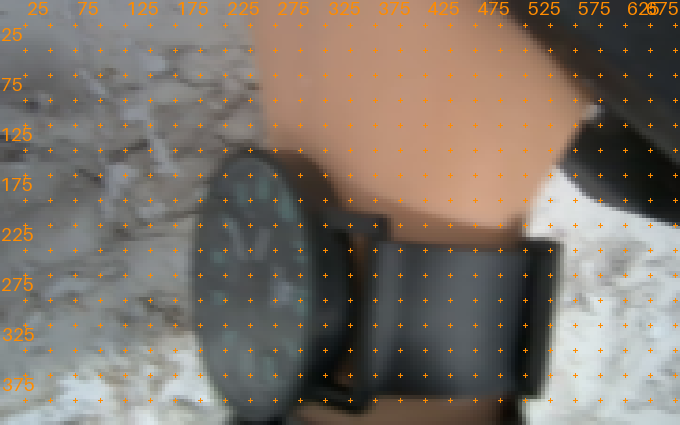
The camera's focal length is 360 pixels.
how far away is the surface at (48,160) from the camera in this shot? 132 mm
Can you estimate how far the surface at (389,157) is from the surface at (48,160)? 129 mm
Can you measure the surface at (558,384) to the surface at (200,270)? 225 mm
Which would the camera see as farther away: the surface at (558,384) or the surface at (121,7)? the surface at (558,384)
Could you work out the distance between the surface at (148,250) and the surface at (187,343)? 37 mm
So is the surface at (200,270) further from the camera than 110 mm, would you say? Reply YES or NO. NO
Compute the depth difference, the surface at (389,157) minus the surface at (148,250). -83 mm
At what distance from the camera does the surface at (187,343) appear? 149 mm
